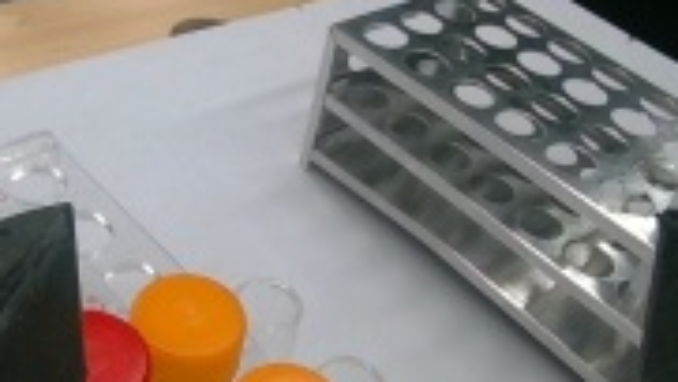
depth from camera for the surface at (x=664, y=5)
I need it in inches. 44.4 in
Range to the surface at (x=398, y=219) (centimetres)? 34.7 cm
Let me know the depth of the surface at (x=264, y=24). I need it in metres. 0.482 m
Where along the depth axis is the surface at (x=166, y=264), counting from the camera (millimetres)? 218 mm
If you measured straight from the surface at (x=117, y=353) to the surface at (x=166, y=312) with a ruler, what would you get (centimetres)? 1.7 cm
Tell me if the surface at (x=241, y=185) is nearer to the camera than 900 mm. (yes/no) Yes
